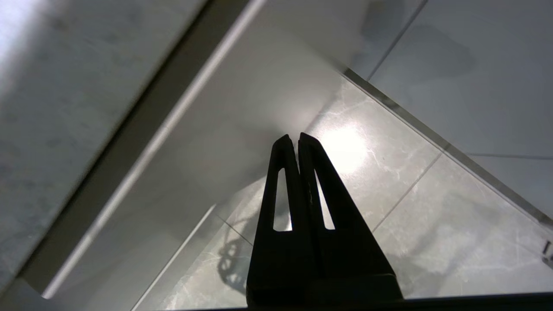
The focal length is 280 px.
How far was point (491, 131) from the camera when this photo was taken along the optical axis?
20.54 inches

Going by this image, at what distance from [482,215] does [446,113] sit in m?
0.43

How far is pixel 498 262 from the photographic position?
81.9cm

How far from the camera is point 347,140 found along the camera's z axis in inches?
35.19

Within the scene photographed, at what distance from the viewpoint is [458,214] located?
2.745 ft

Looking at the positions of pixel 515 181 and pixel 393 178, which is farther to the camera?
pixel 393 178

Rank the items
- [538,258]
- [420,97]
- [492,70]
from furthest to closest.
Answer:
[538,258]
[420,97]
[492,70]

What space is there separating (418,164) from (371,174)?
5.66 inches

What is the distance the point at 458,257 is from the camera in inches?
33.04

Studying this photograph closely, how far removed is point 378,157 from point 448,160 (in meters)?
0.20

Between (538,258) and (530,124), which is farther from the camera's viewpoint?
(538,258)

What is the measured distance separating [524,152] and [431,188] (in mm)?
354

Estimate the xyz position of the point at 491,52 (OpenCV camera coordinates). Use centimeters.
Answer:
(27.6, -13.5, 35.2)

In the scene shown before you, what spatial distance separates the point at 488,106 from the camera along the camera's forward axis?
46.3cm

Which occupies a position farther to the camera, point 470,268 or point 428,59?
point 470,268

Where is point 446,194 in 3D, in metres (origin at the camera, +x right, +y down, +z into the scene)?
(0.522, 0.107, 0.841)

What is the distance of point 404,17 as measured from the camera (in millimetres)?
407

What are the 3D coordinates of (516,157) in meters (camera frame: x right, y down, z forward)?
(0.483, -0.001, 0.551)

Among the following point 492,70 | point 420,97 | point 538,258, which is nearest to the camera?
point 492,70

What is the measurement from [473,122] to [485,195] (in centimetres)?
40.8

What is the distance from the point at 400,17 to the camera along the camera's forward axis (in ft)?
1.35

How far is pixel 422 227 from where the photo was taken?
2.813 feet

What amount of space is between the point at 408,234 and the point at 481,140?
0.39 m
